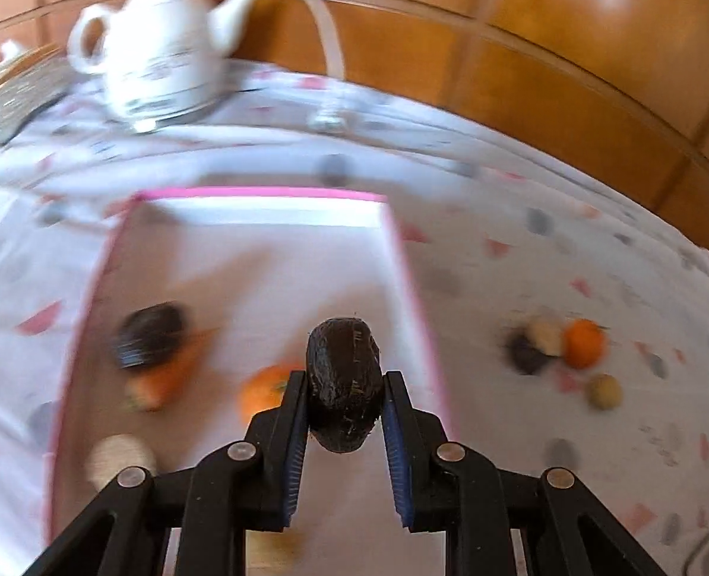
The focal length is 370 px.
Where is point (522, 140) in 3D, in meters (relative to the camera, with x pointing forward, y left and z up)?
(0.436, -0.233, 0.202)

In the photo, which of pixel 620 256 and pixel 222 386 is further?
pixel 620 256

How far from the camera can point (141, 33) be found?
0.259m

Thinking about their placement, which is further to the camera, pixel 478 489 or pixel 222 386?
pixel 222 386

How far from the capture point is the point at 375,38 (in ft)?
1.244

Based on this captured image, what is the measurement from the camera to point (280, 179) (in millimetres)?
303

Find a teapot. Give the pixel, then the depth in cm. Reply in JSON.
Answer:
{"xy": [157, 50], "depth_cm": 27.5}

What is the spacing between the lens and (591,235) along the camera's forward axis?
35.7 centimetres

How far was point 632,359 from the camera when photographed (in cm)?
26.9

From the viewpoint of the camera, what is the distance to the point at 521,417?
0.211 m

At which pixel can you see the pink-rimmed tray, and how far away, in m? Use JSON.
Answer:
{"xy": [356, 268], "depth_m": 0.254}

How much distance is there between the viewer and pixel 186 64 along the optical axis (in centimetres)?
30.2

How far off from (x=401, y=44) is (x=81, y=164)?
0.395m

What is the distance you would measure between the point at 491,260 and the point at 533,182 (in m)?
0.124

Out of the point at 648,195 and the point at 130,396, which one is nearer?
the point at 130,396

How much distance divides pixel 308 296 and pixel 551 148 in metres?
0.416

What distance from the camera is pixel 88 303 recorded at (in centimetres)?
16.3

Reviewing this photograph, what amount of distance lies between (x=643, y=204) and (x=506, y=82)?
1.005ft

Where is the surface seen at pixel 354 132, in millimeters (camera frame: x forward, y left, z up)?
(392, -1, 177)
